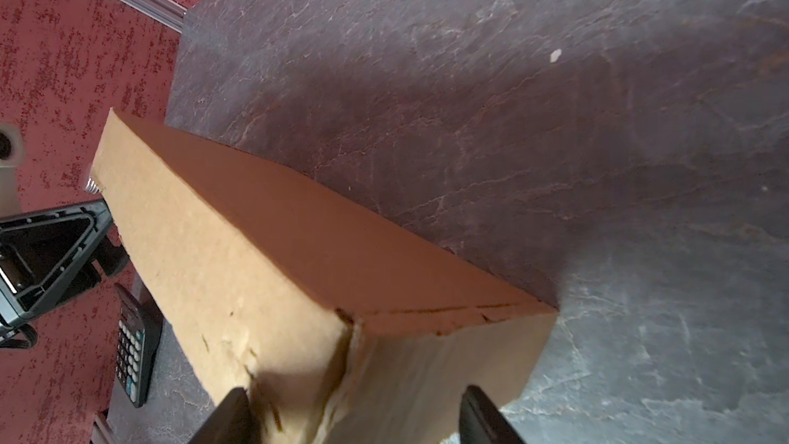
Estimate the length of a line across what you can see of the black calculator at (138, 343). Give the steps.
Actual size: about 13.9 cm
Opposite edges: (138, 301), (140, 406)
Apparent size = sqrt((140 - 138)^2 + (406 - 301)^2) = 105 px
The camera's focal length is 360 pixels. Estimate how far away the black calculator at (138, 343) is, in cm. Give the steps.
Depth = focal length * actual size / apparent size = 360 * 13.9 / 105 = 47.7 cm
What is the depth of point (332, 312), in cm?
8.0
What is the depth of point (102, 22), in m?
0.66
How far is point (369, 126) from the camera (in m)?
0.31
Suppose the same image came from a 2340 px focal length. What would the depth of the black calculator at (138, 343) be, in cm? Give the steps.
Depth = focal length * actual size / apparent size = 2340 * 13.9 / 105 = 309.8 cm
